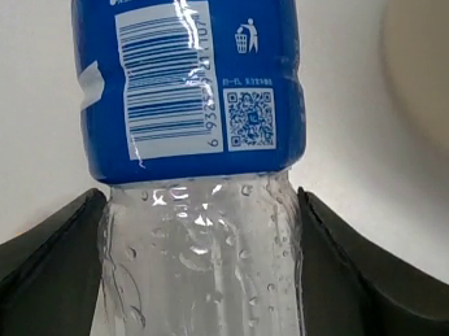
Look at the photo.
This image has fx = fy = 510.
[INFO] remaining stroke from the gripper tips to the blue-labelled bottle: 16 mm
